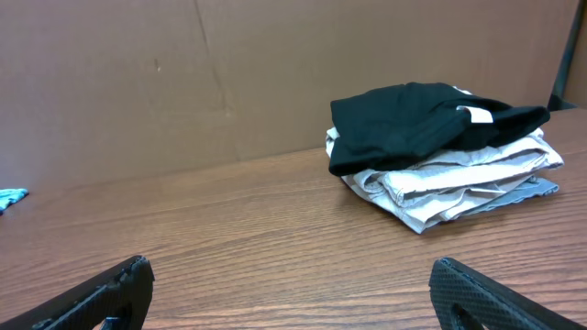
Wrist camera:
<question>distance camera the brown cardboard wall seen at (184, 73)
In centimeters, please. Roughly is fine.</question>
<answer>Looks like 55 centimeters.</answer>
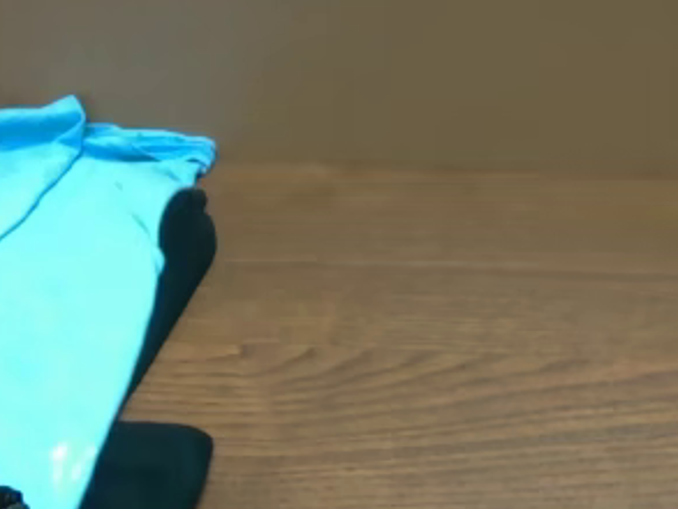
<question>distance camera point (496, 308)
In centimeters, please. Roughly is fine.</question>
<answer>Looks like 44 centimeters.</answer>
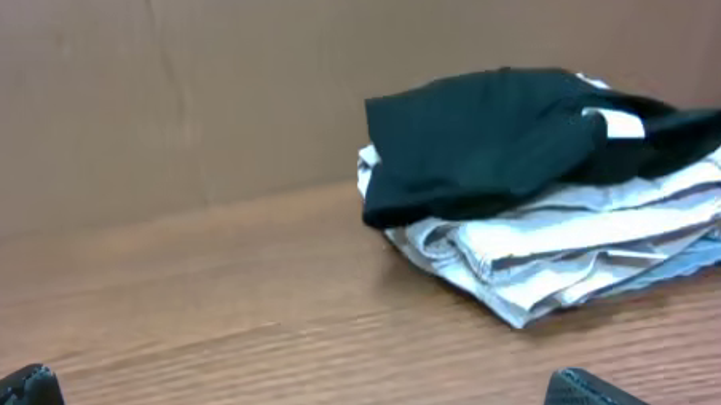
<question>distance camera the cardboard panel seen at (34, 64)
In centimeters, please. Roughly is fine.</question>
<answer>Looks like 52 centimeters.</answer>
